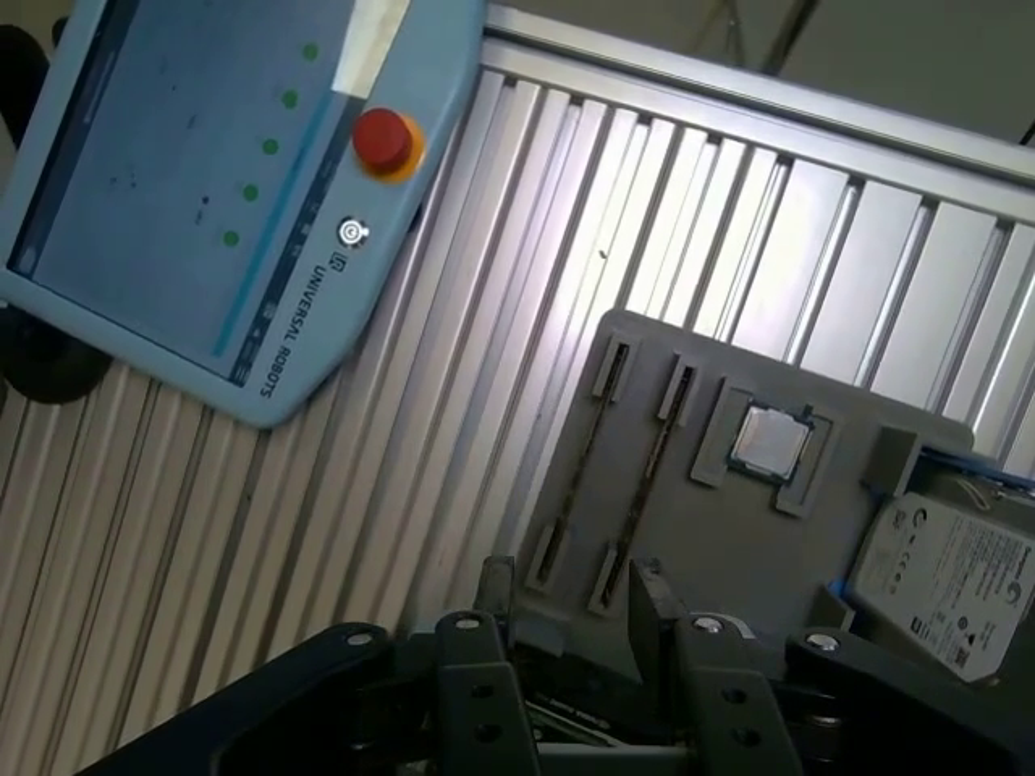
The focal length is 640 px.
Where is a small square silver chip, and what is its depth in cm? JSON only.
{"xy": [768, 442], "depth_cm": 33.3}
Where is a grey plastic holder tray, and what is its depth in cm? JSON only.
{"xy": [762, 548], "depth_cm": 34.6}
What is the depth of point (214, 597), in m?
0.400
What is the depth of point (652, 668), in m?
0.123
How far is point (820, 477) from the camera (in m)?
0.332
